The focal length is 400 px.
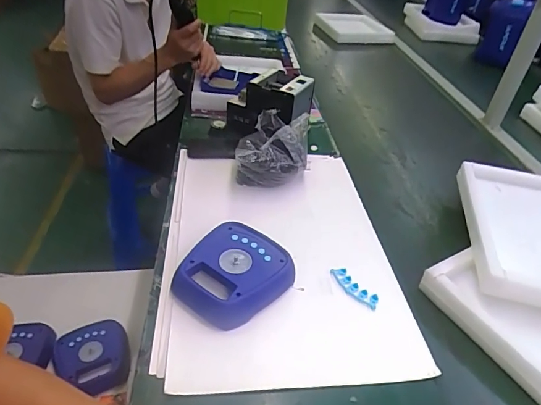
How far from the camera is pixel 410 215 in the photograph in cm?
145.1

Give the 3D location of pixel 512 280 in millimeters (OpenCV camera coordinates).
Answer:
(363, 117, 595)

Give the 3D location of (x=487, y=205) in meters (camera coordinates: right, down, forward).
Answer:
(0.463, 0.006, 0.846)

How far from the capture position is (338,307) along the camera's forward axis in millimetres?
646

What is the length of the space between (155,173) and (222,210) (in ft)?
1.992

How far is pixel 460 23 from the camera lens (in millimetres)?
1952

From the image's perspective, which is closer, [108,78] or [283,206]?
[283,206]

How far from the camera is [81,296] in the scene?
1.062 meters

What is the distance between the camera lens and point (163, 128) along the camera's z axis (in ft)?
3.972

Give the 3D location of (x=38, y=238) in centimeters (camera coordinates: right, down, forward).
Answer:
(-98.2, 15.3, 167.8)

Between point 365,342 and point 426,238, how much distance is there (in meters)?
0.935

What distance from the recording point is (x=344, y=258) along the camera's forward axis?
0.846 m

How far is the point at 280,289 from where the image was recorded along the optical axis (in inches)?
24.23

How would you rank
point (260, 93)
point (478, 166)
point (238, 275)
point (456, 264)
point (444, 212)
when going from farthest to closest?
point (444, 212) > point (260, 93) > point (478, 166) > point (456, 264) > point (238, 275)

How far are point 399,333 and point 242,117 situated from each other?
62.3 cm

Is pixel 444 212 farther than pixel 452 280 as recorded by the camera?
Yes

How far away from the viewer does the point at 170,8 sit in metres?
0.959

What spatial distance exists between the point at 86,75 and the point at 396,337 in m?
0.994

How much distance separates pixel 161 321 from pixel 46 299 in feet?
2.022

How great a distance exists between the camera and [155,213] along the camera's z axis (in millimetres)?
1541

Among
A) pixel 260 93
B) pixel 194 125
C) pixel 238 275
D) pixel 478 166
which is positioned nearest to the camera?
pixel 238 275

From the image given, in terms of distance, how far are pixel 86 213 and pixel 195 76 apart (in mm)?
879

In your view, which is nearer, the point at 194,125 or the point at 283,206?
the point at 283,206
